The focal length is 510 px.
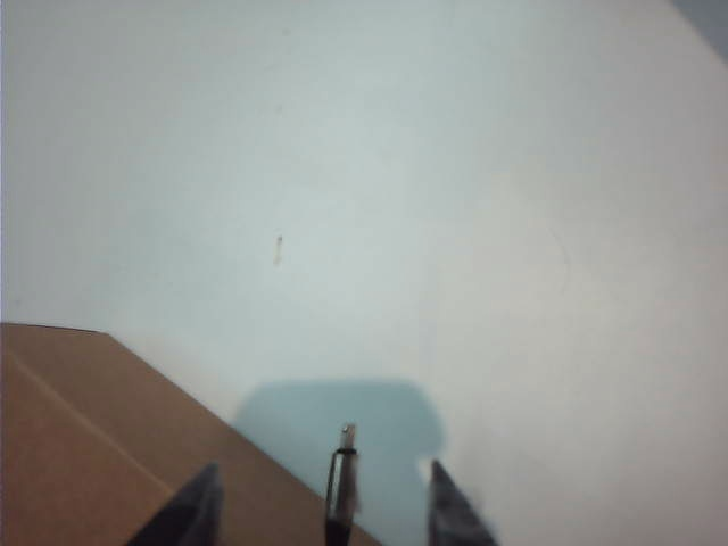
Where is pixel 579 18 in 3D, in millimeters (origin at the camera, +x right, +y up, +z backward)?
(92, 114, -232)

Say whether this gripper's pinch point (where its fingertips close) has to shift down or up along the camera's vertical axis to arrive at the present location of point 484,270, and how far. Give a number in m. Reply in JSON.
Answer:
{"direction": "up", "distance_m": 0.040}

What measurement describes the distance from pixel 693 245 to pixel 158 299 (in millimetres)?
233

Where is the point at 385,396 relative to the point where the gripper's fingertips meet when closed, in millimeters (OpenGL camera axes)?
(14, -13, -121)

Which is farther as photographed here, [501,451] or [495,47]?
[495,47]

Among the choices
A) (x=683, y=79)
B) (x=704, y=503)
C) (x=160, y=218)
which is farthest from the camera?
(x=160, y=218)

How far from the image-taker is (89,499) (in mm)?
162

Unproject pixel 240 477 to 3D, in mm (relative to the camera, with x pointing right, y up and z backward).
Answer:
(-48, -73, -188)

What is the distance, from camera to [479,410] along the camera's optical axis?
0.207 meters

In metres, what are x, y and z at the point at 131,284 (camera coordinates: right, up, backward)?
(-0.118, -0.005, -0.252)

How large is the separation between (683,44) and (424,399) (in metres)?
0.186

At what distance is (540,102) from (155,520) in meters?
0.215

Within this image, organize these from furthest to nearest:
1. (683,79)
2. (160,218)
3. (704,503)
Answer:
(160,218)
(683,79)
(704,503)

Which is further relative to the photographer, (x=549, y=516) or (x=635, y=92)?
(x=635, y=92)

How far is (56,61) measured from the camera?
0.292 m

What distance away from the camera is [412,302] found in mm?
222

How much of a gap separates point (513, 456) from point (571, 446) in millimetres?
22

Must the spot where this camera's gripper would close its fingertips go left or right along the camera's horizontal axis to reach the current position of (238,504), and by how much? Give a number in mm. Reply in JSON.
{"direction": "left", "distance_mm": 35}

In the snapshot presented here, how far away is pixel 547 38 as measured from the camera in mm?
233

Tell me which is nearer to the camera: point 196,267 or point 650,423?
point 650,423

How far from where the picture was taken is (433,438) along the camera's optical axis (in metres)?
0.209

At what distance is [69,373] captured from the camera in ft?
0.616

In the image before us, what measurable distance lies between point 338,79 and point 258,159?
5.5 cm

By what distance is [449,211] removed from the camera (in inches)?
8.90

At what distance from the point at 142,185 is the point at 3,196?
0.085 m

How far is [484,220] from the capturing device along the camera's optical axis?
0.729ft

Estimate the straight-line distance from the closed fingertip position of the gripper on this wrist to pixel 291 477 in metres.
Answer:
0.129
